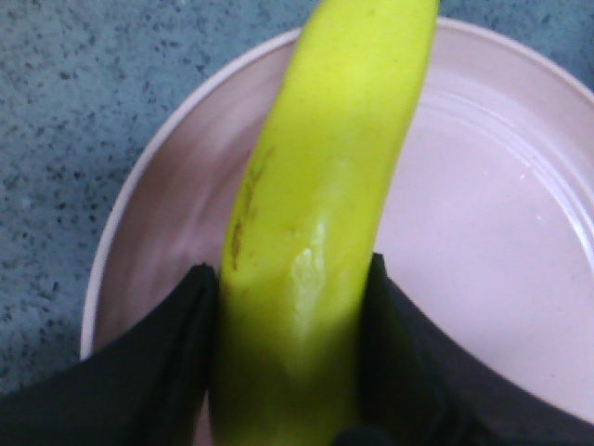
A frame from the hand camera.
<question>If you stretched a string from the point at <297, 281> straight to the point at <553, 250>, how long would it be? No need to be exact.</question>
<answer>approximately 0.11 meters</answer>
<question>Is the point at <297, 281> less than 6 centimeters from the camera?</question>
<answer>no</answer>
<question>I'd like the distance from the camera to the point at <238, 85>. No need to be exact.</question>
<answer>approximately 0.13 meters</answer>
